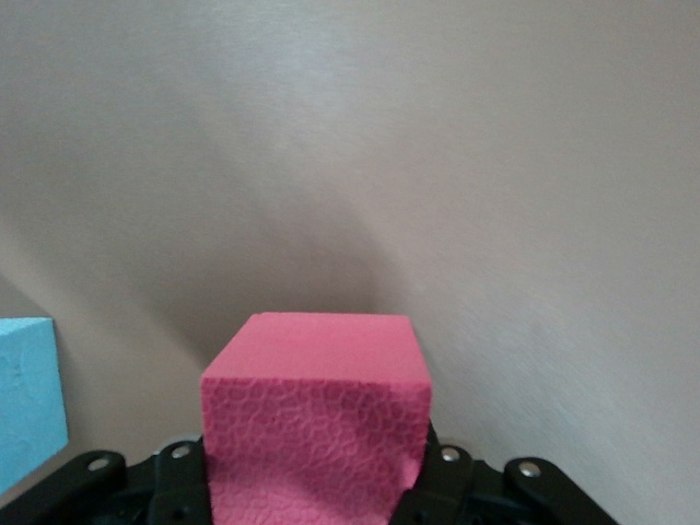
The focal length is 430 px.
Q1. In the actual world, the red block seen at (315, 410) is how far from the surface at (423, 381)? Answer in a sentence.
A1. The distance is about 2.8 centimeters.

Q2. Report the depth value at the surface at (124, 220). Tell me briefly.
A2. 18.2 centimeters.

Q3. Find the real distance, not the image one, between the light blue block seen at (27, 399) and the surface at (524, 230). Answer in a sentence.
A3. That's roughly 22.1 centimeters.

Q4. When you look at this photo, can you tell me which of the two, the surface at (338, 373) or the light blue block seen at (27, 399), is positioned farther away from the camera that took it? Answer in a sentence.
A4. The light blue block seen at (27, 399) is farther.

Q5. Depth check: which is nearer the camera, the red block seen at (315, 410) or the surface at (196, 88)? Tell me briefly.
A5. Closer: the red block seen at (315, 410)

Q6. what depth is the surface at (325, 23) at
Tell me briefly.
A6. About 16.8 centimeters from the camera.

Q7. Quick one: the surface at (423, 381) or the surface at (524, 230), which is farther out from the camera? Answer in a sentence.
A7. The surface at (524, 230) is farther.

Q8. What depth would a depth sensor at the camera report for the surface at (65, 508)? Answer in a sentence.
A8. Its depth is about 9.1 centimeters.

